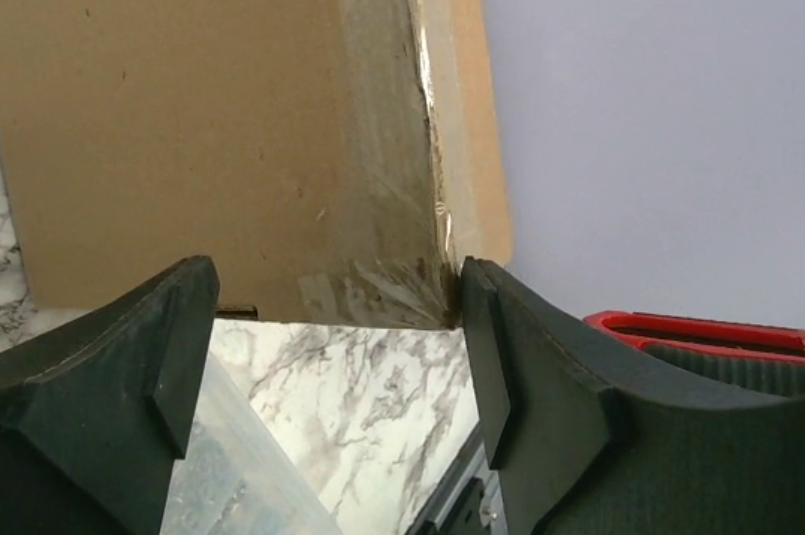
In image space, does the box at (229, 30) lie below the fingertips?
no
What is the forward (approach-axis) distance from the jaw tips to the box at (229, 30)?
0.060 metres
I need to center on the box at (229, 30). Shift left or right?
left
